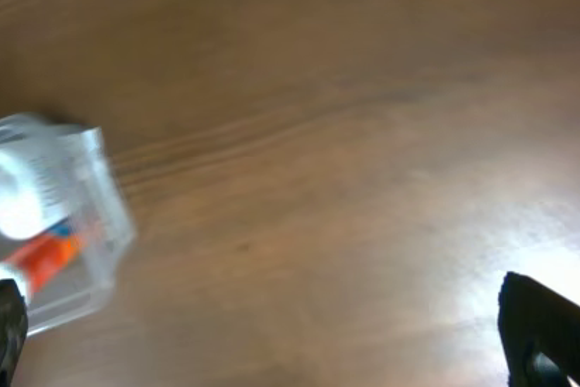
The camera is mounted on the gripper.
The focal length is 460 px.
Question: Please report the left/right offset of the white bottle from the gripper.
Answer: 0.141 meters to the left

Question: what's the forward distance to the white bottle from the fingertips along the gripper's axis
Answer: 0.159 meters

